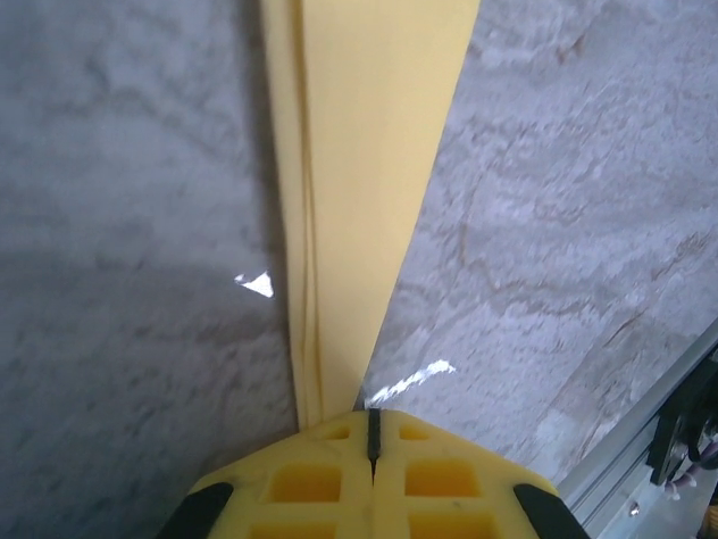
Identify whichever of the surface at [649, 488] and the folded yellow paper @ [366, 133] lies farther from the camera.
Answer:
It would be the surface at [649, 488].
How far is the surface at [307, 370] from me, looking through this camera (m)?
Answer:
0.078 meters from the camera.
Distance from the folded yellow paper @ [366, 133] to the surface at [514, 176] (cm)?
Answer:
Looks like 4.6 centimeters.
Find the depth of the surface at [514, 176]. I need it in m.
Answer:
The depth is 0.102 meters.
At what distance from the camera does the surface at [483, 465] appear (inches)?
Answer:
Roughly 2.6 inches from the viewpoint.
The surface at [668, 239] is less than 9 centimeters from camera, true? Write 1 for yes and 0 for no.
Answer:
0
